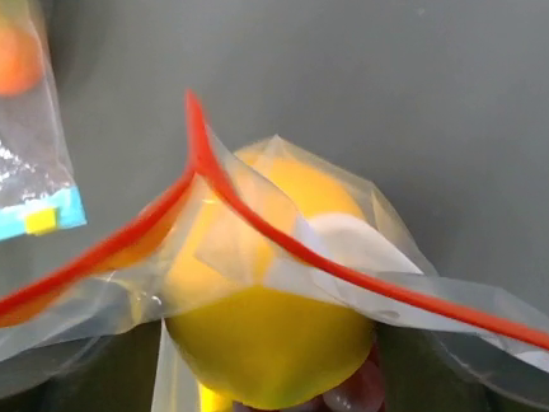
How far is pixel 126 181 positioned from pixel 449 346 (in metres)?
0.237

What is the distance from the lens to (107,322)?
10.3cm

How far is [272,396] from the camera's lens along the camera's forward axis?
0.120 meters

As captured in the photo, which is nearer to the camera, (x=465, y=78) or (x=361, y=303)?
(x=361, y=303)

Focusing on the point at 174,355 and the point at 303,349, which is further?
the point at 174,355

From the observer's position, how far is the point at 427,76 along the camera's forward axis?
0.246 meters

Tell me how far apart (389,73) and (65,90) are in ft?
0.634

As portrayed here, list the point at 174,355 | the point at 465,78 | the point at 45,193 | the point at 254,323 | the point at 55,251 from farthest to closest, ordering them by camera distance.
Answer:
the point at 55,251
the point at 174,355
the point at 465,78
the point at 45,193
the point at 254,323

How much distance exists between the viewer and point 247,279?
0.382 ft

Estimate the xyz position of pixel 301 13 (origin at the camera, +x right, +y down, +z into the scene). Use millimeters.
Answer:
(15, -102, 265)

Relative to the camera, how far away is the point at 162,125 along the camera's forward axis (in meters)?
0.287

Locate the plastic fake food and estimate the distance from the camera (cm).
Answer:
(259, 337), 11.5 cm

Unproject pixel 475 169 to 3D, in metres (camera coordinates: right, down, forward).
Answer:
(0.097, -0.017, 0.238)

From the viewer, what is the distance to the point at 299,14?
265 millimetres

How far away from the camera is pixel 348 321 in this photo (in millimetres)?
121

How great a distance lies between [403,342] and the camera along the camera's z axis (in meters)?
0.112

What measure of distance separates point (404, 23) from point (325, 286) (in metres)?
0.180

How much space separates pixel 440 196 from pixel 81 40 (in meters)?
0.227
